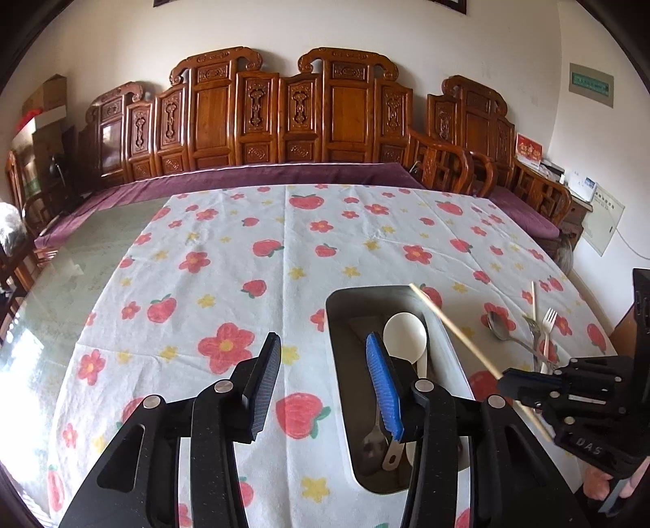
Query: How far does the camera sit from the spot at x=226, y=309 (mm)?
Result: Roughly 310 millimetres from the viewpoint.
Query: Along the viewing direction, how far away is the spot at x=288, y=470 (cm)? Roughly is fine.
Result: 17 centimetres from the camera.
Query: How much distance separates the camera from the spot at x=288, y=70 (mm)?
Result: 955 millimetres.
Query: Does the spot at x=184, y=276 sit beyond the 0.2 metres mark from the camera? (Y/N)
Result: Y
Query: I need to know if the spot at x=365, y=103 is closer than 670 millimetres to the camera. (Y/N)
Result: N
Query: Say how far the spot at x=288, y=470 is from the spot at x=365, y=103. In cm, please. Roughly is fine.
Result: About 139 centimetres, straight-line.
